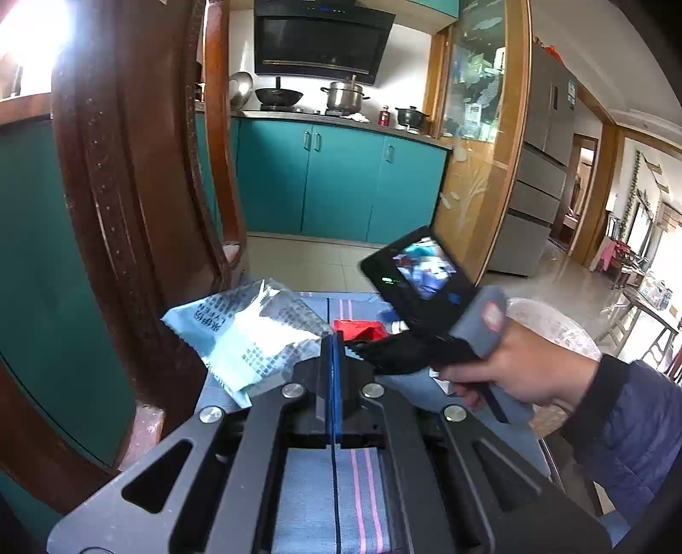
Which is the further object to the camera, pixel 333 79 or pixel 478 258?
pixel 333 79

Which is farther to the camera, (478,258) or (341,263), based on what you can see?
(341,263)

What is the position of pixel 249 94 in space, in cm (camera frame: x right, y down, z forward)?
(-50.4, -112.1, 129.5)

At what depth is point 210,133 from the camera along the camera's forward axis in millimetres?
286

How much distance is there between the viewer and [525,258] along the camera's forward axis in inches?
63.43

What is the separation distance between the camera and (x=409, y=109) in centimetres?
155.9

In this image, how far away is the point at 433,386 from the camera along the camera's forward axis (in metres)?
0.30

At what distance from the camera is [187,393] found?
0.18 meters

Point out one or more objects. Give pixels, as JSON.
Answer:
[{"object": "white mesh basket", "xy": [554, 328]}]

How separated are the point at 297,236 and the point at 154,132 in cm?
149.4

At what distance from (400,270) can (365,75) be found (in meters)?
1.93

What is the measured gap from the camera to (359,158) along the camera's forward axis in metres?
1.41

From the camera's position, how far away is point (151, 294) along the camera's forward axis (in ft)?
0.50

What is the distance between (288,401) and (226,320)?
2.89 inches

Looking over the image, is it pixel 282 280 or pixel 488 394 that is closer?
pixel 488 394

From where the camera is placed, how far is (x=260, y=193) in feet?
4.83

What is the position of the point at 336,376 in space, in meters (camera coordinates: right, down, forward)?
(0.002, 0.037, 0.089)

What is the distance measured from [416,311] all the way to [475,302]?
5.5 centimetres
